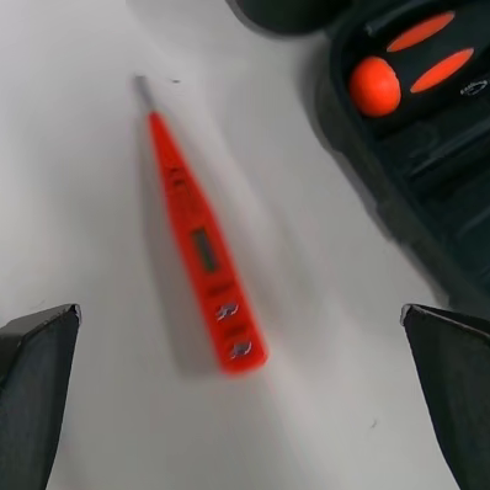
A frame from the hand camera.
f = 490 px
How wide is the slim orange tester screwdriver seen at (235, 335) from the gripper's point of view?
roughly 1.5 cm
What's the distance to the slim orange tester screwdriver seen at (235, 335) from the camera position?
roughly 16.6 cm
